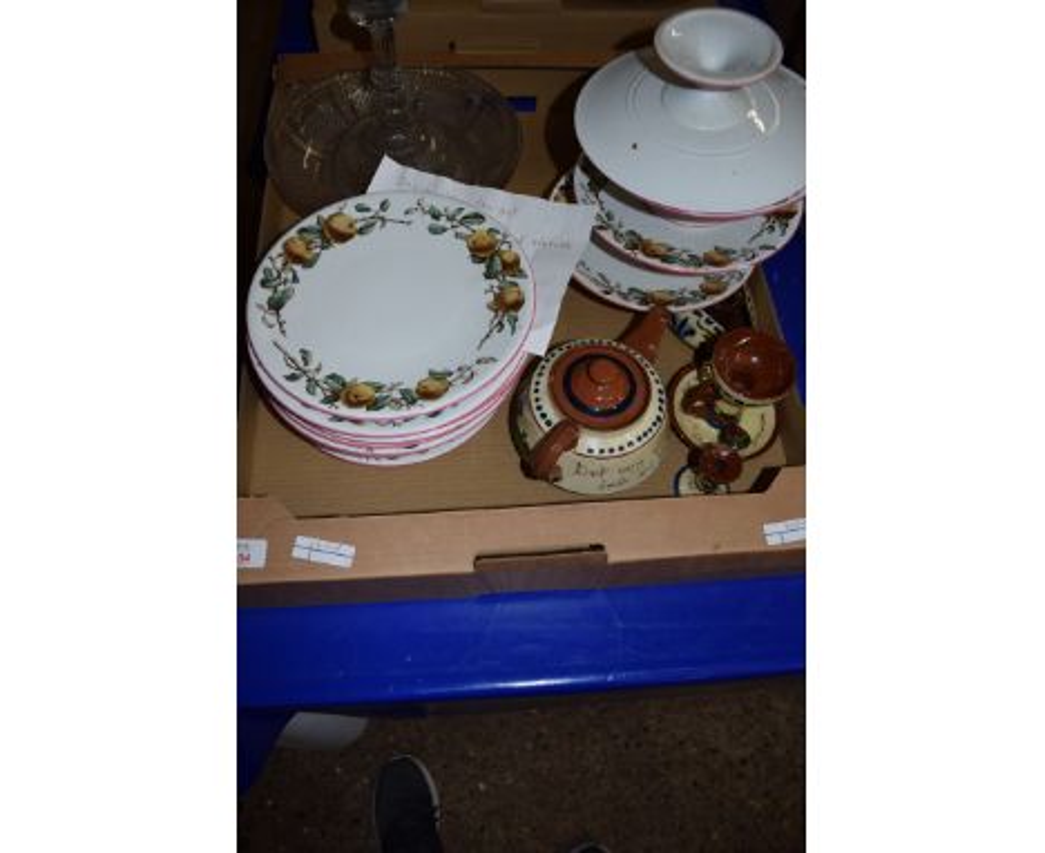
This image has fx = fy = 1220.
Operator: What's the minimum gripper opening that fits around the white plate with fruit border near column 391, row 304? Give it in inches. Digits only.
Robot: 8.7
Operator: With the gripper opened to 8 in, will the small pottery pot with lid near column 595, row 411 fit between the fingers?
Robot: yep
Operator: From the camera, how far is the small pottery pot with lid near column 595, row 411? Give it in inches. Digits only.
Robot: 36.6
